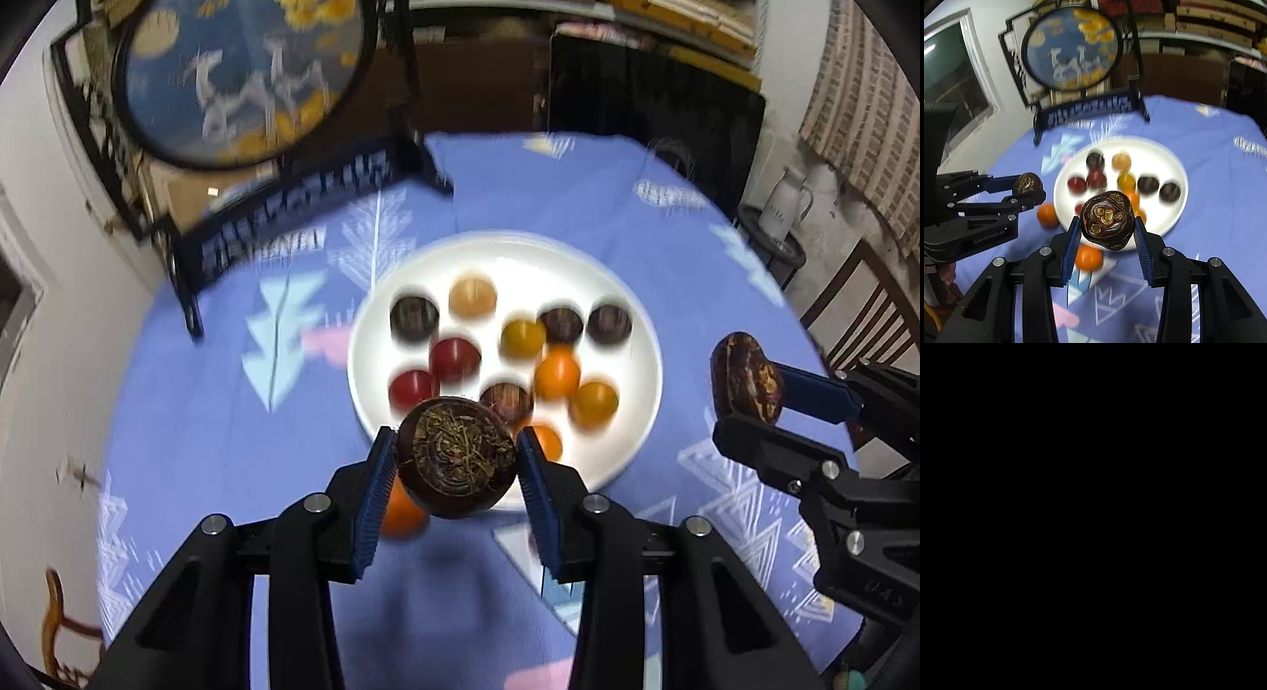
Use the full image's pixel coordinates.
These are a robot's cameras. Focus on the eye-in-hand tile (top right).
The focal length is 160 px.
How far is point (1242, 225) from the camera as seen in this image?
7.63 inches

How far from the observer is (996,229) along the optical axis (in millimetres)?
93

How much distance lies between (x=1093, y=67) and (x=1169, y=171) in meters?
0.373

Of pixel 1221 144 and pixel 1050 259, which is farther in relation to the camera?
pixel 1221 144

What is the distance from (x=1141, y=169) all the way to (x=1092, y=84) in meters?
0.317

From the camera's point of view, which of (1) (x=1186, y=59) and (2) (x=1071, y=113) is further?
(1) (x=1186, y=59)

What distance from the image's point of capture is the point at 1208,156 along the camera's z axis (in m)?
0.322

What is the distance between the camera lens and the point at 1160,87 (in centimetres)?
98.6

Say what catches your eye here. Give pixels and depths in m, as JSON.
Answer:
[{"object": "lumpy dark fruit", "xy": [1106, 220], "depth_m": 0.105}, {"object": "round painted screen", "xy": [1072, 50], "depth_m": 0.380}]

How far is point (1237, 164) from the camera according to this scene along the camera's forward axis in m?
0.278

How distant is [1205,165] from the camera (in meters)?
0.307

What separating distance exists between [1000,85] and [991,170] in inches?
39.97

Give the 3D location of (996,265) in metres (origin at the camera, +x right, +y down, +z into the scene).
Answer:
(-0.050, 0.045, 0.059)

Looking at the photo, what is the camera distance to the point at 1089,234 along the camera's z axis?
10.4cm

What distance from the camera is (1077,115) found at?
546 mm

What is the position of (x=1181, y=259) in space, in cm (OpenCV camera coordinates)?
(4.0, 4.2, 6.1)

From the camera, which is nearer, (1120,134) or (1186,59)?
(1120,134)

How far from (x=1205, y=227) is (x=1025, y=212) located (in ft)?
1.208
